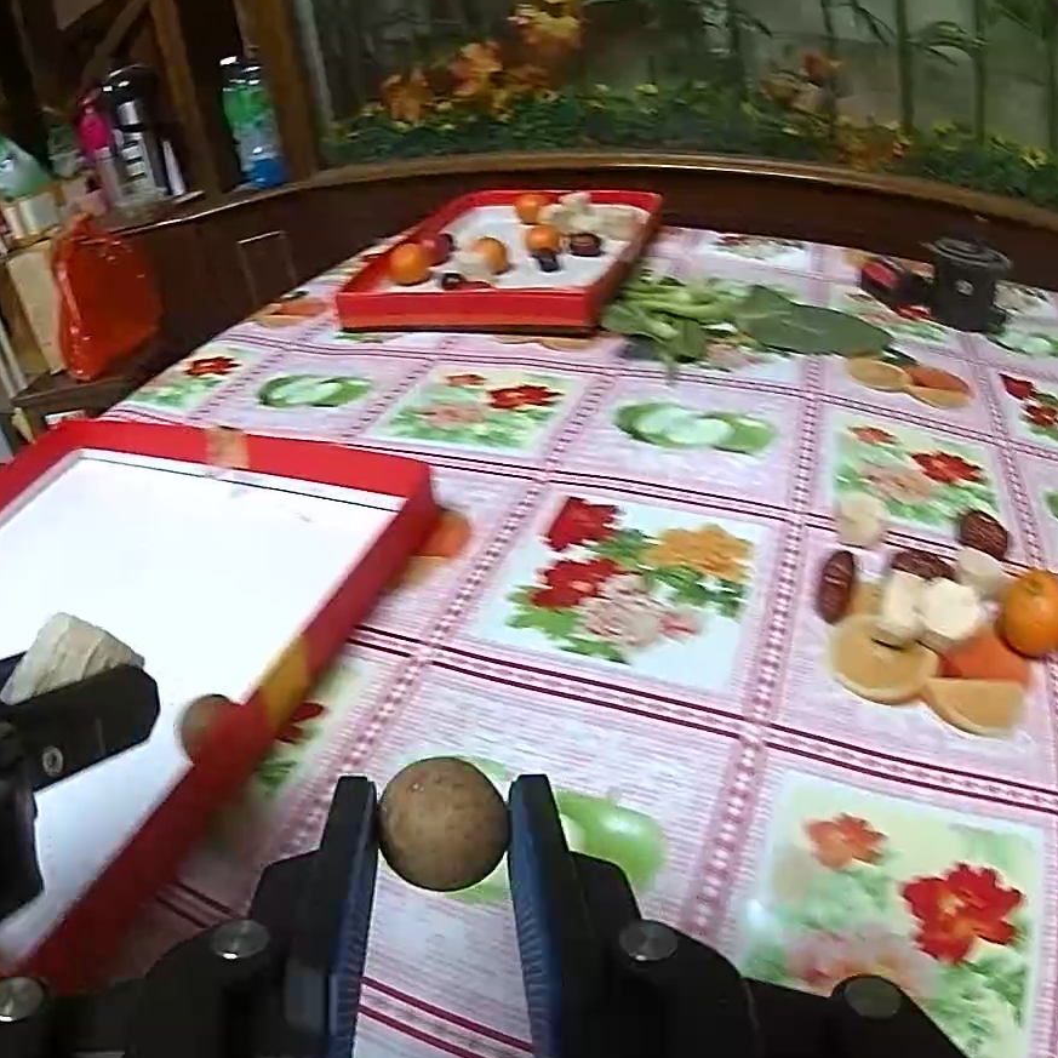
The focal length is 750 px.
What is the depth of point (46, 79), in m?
1.335
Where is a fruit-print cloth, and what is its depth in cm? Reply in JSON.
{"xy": [602, 619], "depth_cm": 23.7}
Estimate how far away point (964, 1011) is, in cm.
12.3
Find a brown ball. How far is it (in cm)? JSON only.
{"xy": [441, 817], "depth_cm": 10.7}
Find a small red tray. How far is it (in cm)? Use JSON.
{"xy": [367, 302], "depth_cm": 44.3}
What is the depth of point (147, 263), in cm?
123.5
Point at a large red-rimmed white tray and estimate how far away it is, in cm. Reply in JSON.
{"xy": [233, 554], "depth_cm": 28.9}
